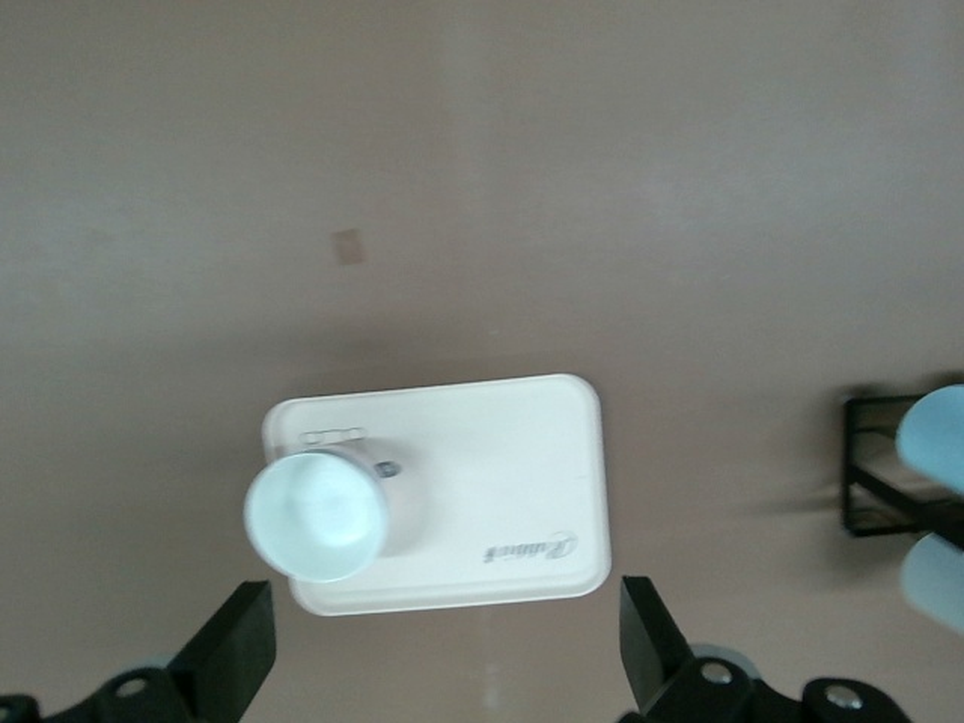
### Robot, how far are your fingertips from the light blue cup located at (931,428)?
441 millimeters.

